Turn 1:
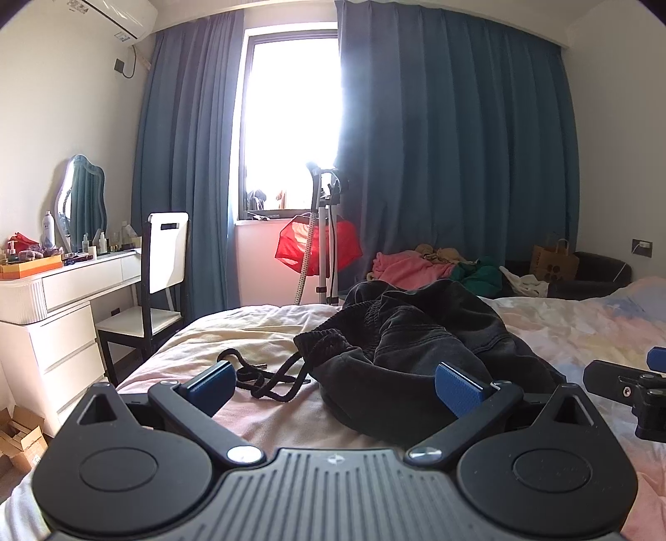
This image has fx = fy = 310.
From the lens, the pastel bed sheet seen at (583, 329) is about 0.7 metres away.
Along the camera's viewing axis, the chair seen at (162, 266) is 1.3 metres out.
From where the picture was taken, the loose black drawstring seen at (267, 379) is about 0.5 metres away.
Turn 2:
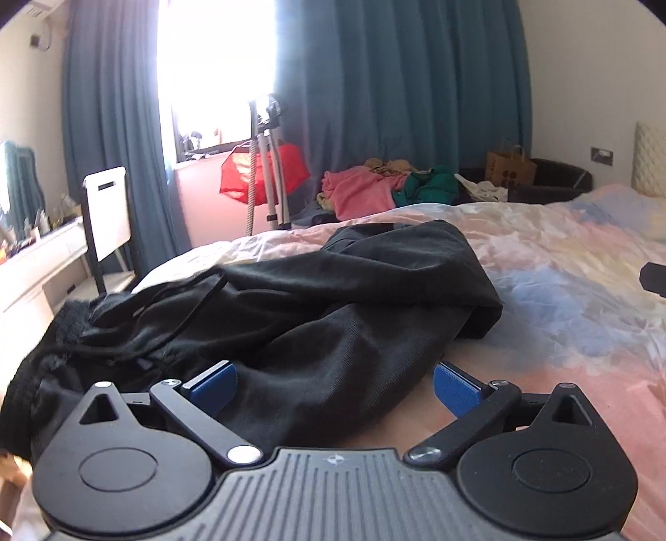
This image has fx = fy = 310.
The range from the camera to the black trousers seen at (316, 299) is 0.4 metres.
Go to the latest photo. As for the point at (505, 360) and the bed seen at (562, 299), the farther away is the bed seen at (562, 299).
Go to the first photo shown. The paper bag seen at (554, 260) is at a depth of 1.6 metres.
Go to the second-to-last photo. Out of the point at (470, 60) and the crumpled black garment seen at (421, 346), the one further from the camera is the point at (470, 60).
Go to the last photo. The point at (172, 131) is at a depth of 1.5 metres.
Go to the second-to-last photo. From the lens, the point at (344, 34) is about 1.5 metres away.
